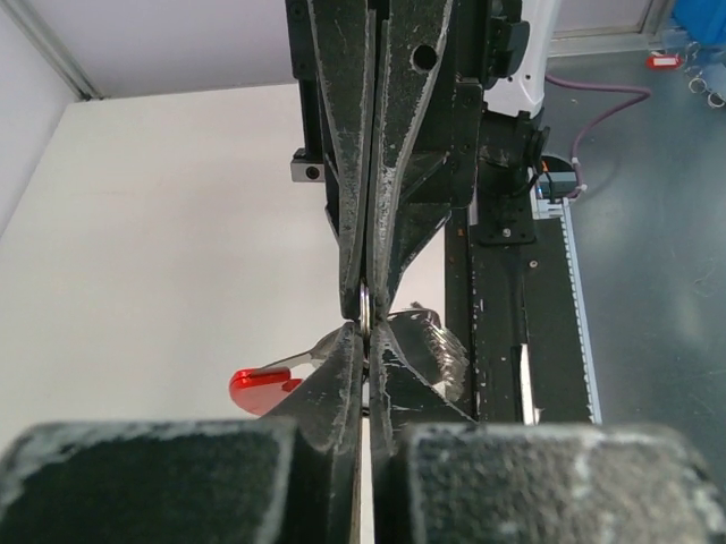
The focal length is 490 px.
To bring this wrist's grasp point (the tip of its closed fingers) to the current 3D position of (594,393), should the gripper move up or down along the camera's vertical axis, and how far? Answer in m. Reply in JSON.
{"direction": "down", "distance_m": 0.113}

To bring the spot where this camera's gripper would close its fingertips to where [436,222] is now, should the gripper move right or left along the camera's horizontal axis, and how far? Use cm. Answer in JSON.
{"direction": "right", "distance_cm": 2.7}

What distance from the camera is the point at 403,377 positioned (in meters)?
0.099

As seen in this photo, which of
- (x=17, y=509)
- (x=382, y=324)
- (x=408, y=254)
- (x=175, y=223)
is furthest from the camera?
(x=175, y=223)

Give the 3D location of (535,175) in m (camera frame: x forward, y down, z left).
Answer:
(0.651, -0.131, -0.233)

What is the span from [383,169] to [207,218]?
0.641 m

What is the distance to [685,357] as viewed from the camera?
0.519 metres

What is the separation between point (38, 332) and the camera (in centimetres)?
68.6

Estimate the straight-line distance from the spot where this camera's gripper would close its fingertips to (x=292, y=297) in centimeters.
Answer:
50.5

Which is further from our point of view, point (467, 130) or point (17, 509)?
point (467, 130)

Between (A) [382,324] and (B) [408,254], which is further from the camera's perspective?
(B) [408,254]

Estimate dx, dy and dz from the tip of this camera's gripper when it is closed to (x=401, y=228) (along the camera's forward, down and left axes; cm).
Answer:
(1.1, -3.3, -1.1)

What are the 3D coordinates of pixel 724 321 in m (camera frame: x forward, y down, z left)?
(0.531, 0.055, -0.403)

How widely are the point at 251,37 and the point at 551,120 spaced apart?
1.717ft

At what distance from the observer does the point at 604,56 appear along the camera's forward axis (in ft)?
2.482

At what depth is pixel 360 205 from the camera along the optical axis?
5.56 inches

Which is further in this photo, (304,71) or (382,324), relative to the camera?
(304,71)

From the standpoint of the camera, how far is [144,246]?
728 millimetres

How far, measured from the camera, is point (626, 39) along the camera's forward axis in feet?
2.512

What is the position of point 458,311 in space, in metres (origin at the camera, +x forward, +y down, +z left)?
(0.598, 0.048, -0.118)

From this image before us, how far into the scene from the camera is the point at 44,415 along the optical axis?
2.068ft

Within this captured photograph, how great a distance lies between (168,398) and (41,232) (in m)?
0.387

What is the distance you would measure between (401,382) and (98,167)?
88.5 centimetres

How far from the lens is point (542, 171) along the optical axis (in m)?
0.662

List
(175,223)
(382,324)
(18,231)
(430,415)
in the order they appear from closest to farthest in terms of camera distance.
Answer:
(430,415), (382,324), (175,223), (18,231)

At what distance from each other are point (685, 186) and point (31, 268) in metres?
0.939
